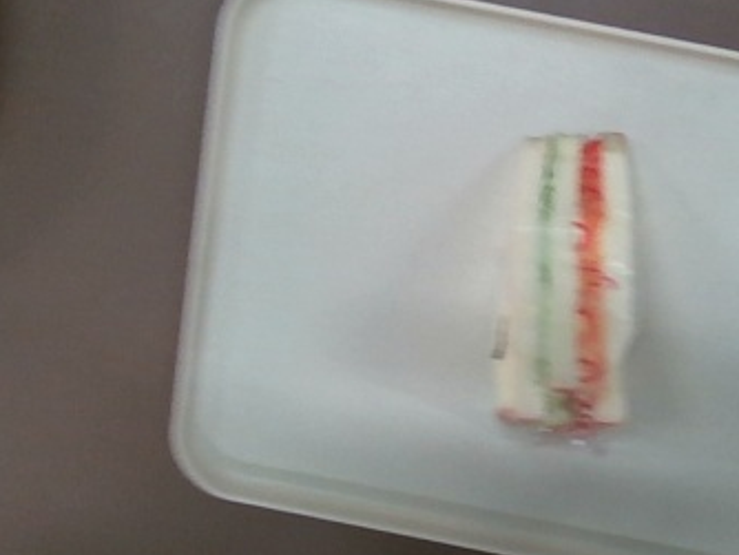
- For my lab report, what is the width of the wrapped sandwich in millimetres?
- The physical width of the wrapped sandwich comes out to 56mm.
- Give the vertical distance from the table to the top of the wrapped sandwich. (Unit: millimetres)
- Measured up from the table, the highest point of the wrapped sandwich is at 43mm.
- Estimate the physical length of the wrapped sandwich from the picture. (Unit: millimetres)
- The physical length of the wrapped sandwich comes to roughly 141mm.
